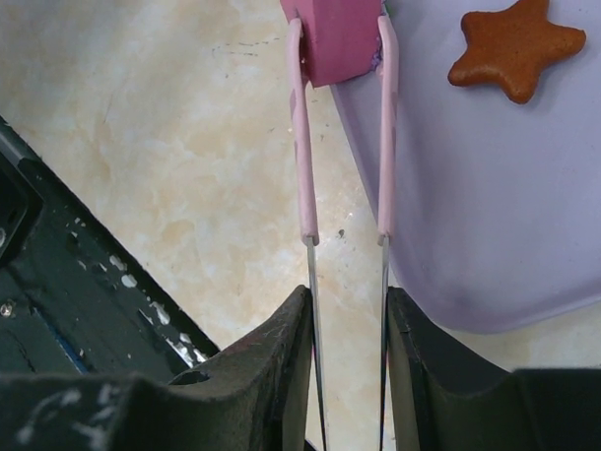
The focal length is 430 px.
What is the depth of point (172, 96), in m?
0.254
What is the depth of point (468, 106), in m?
0.181
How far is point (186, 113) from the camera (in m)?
0.248
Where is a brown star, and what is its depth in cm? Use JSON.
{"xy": [517, 43], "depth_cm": 16.6}
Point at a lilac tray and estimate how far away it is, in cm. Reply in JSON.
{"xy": [581, 194], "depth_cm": 16.1}
